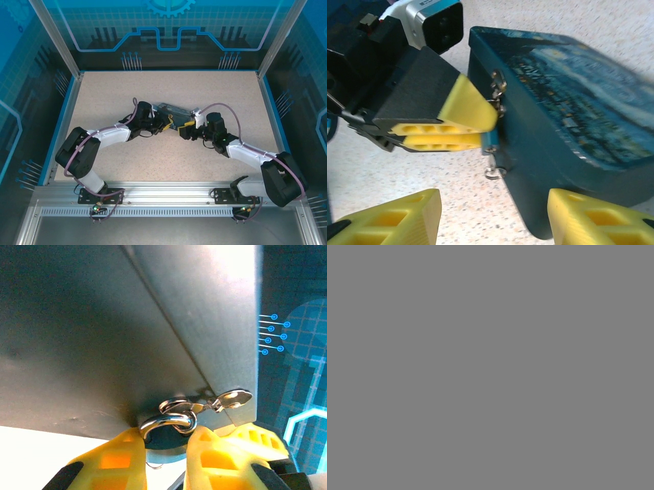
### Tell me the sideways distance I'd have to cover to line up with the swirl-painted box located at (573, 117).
right 1.6 inches

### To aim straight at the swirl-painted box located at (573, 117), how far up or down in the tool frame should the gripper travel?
up 1.2 inches

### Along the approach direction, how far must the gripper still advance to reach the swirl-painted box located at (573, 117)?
1.0 inches

